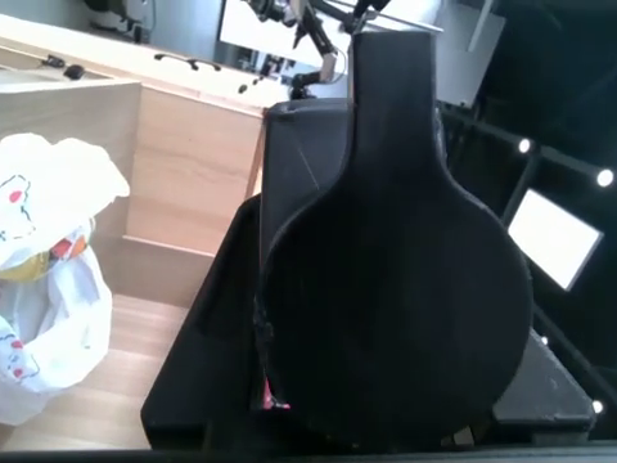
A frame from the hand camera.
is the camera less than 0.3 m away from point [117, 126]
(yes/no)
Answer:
no
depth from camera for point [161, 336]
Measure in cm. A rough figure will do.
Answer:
84 cm
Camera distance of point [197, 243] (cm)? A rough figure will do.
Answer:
92 cm
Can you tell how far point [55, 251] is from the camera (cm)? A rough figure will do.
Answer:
45 cm
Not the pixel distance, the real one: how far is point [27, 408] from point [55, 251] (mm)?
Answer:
189 mm
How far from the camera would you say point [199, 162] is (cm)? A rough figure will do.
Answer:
87 cm
